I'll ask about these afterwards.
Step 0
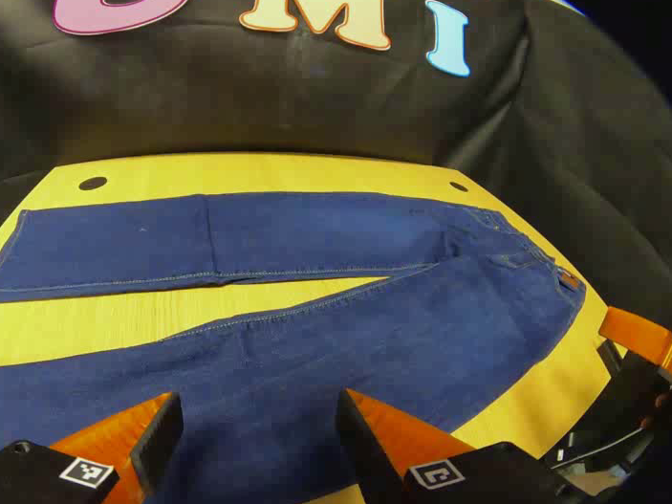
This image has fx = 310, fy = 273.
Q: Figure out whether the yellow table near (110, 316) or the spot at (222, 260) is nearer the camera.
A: The yellow table near (110, 316)
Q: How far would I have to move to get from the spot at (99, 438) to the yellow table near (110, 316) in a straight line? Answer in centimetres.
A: 15 centimetres
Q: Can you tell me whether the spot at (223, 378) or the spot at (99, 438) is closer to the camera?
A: The spot at (99, 438)
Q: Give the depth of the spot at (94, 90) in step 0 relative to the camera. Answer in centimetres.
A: 32 centimetres
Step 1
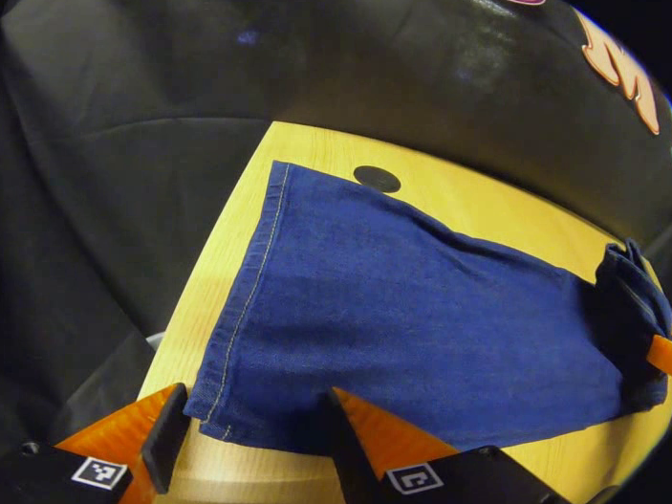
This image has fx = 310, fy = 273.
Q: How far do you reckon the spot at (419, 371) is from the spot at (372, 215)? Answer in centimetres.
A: 14 centimetres
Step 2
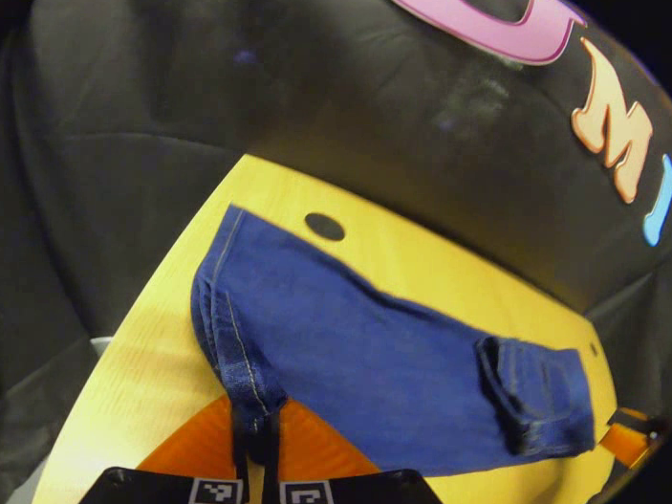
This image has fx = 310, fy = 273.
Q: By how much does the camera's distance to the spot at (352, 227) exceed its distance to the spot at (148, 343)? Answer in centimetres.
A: 21 centimetres
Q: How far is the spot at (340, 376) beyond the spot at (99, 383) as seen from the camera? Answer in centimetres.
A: 8 centimetres
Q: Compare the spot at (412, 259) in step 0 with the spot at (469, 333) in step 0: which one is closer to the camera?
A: The spot at (469, 333) in step 0
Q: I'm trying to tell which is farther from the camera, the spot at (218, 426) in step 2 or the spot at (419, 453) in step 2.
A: The spot at (419, 453) in step 2
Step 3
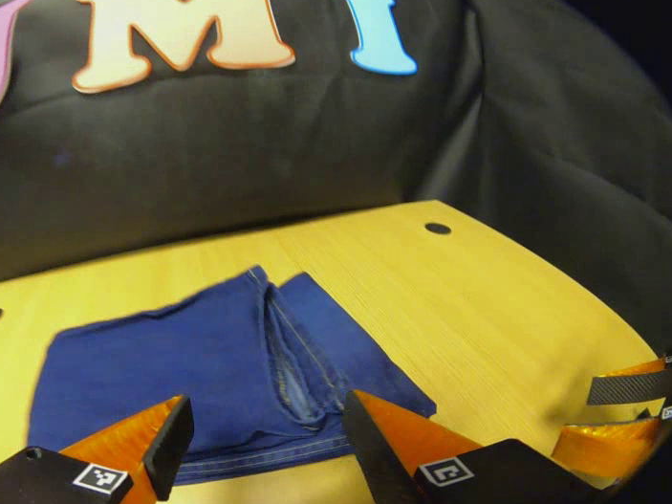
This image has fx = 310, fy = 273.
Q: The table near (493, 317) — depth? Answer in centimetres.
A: 32 centimetres
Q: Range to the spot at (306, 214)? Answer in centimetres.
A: 54 centimetres
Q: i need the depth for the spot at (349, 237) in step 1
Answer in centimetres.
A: 22 centimetres
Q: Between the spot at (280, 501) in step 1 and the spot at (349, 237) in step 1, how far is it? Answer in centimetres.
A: 19 centimetres
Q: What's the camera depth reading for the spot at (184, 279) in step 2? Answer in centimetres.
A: 19 centimetres
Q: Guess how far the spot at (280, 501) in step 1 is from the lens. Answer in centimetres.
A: 8 centimetres
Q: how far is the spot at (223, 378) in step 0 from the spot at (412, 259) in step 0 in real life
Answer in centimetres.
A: 25 centimetres
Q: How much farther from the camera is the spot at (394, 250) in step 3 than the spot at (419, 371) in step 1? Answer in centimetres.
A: 30 centimetres
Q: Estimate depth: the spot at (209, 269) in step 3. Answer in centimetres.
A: 38 centimetres
